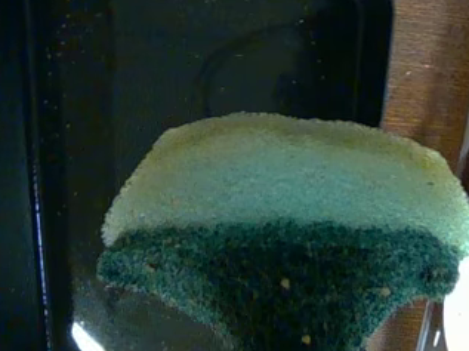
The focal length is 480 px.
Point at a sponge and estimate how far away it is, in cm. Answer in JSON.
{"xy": [289, 224], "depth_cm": 7.1}
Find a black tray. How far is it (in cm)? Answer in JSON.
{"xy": [127, 37], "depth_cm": 24.3}
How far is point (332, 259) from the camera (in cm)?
7.1
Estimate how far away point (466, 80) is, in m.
0.24
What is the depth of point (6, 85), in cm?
23.7
